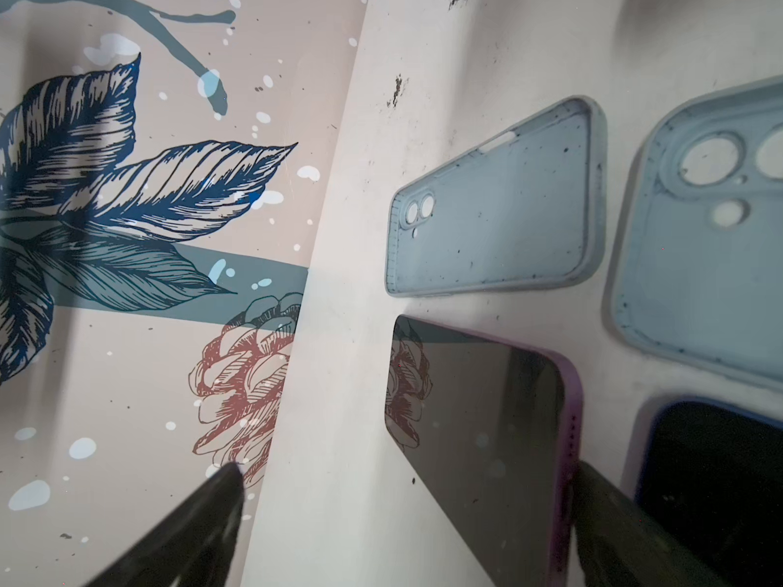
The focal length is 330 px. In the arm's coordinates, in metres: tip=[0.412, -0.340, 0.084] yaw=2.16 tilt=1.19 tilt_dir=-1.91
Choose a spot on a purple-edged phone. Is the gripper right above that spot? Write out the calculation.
Purple-edged phone: pixel (485, 433)
Spot straight below the gripper: (531, 463)
Offset right in the picture: about -0.025 m
Offset up in the picture: about 0.009 m
Picture right, in the arm's axes = (cos(yaw), sin(yaw)) = (cos(2.16), sin(2.16)) = (-0.556, 0.831)
Picture up, in the arm's axes = (-sin(yaw), cos(yaw)) = (-0.831, -0.556)
Move = offset right * picture right + offset up * picture up = -0.025 * (-0.556, 0.831) + 0.009 * (-0.831, -0.556) = (0.006, -0.026) m
Target = tip + move = (0.412, -0.340) + (0.006, -0.026) = (0.418, -0.366) m
Distance to move = sqrt(0.006^2 + (-0.026)^2) = 0.027 m
Lined up (within 0.02 m)? 0.027 >= 0.02, so no
